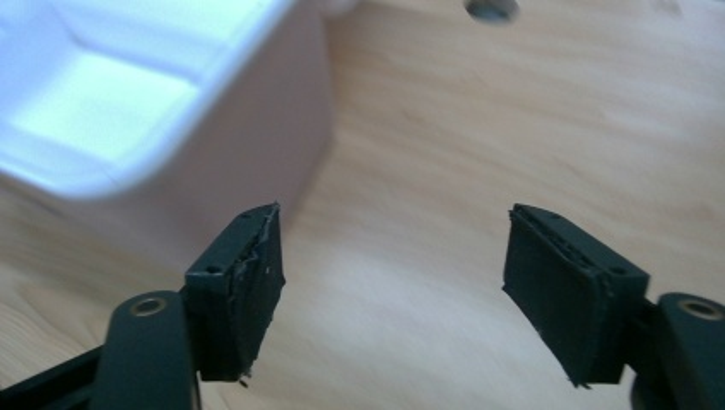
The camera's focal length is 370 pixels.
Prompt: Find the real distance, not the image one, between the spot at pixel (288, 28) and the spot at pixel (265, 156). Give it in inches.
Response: 2.5 in.

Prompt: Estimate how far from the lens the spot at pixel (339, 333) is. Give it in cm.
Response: 21.4 cm.

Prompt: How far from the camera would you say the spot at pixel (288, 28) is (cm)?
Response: 17.4 cm.

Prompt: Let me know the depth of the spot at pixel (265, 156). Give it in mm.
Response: 198 mm.

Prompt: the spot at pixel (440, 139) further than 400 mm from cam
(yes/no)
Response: No.

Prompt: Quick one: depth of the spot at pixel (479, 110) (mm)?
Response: 288 mm.

